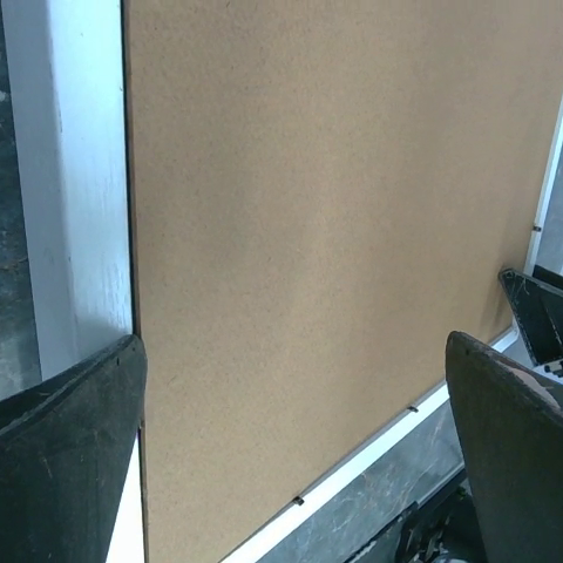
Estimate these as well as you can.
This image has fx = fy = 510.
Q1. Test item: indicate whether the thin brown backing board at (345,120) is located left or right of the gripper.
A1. Right.

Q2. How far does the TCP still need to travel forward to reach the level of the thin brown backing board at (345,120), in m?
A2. 0.10 metres.

